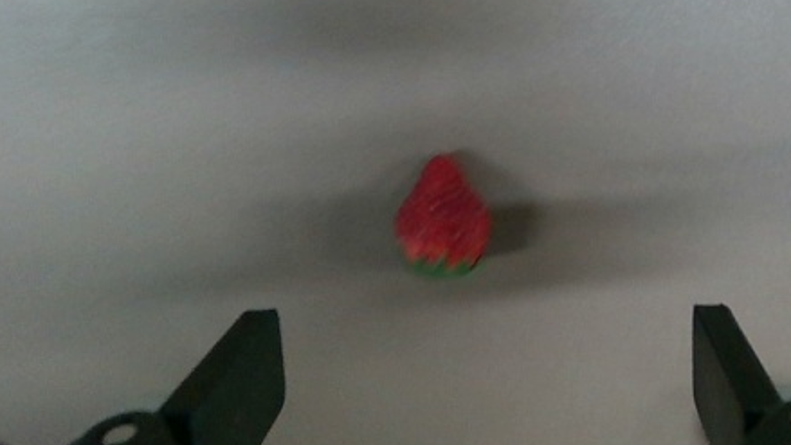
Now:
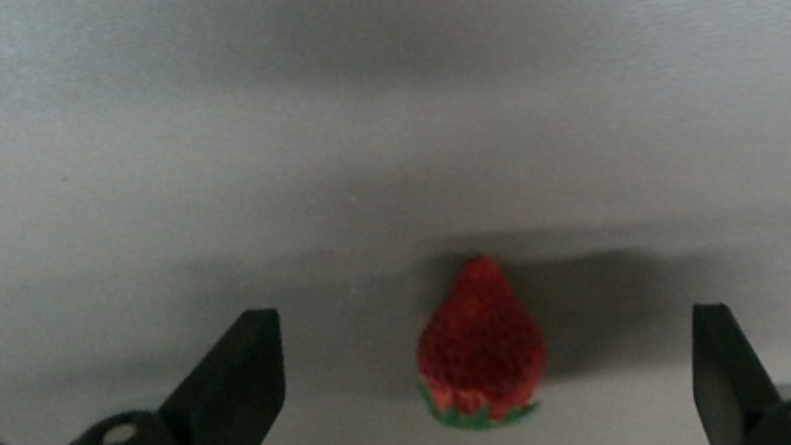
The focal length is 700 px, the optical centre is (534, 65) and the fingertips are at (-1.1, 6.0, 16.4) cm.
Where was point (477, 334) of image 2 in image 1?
[439, 206]
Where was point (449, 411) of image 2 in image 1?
[416, 261]
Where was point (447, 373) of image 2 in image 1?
[415, 235]
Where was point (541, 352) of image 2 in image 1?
[490, 218]
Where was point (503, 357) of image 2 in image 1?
[459, 222]
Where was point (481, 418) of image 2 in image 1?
[440, 266]
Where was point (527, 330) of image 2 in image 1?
[478, 203]
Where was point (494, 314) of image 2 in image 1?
[452, 193]
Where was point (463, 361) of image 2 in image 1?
[428, 225]
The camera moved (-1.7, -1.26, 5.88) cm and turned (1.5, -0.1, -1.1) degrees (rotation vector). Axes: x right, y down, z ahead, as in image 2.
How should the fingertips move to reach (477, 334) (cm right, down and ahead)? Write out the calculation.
Same point in image 1: (439, 206)
Lens distortion: small
Without the rotation = (439, 206) rotated by (-1.5, 0.1, 1.1) degrees = (437, 223)
Shift in y = 223 - 334 = -111 px
Pixels from centre = 223 - 65 = 158 px
Depth = (focal length · move down - pixels from centre · move ahead) / shift = (700 · (-1.26) - 158 · 5.88) / (-111) = (-882 - 929.04) / (-111) = -1811.04 / (-111) = 16.3 cm
Right of the camera = (x - centre x) · depth / focal length = (477 - 534) · 16.3 / 700 = -1.3 cm
Down from the camera = (y - centre y) · depth / focal length = (334 - 65) · 16.3 / 700 = 6.3 cm
From the fingertips = (right, down, depth) - fingertips = (-1.3, 6.3, 16.3) - (-1.1, 6.0, 16.4) = (-0.2, 0.3, -0.1) cm
Between the fingers? yes
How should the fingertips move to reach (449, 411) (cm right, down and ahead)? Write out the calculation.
Same point in image 1: (416, 261)
Lens distortion: small
Without the rotation = (416, 261) rotated by (-1.5, 0.1, 1.1) degrees = (412, 279)
Shift in y = 279 - 411 = -132 px
Pixels from centre = 279 - 65 = 214 px
Depth = (focal length · move down - pixels from centre · move ahead) / shift = (700 · (-1.26) - 214 · 5.88) / (-132) = (-882 - 1258.32) / (-132) = -2140.32 / (-132) = 16.2 cm
Right of the camera = (x - centre x) · depth / focal length = (449 - 534) · 16.2 / 700 = -2.0 cm
Down from the camera = (y - centre y) · depth / focal length = (411 - 65) · 16.2 / 700 = 8.0 cm
From the fingertips = (right, down, depth) - fingertips = (-2.0, 8.0, 16.2) - (-1.1, 6.0, 16.4) = (-0.9, 2.0, -0.2) cm
Between the fingers? no
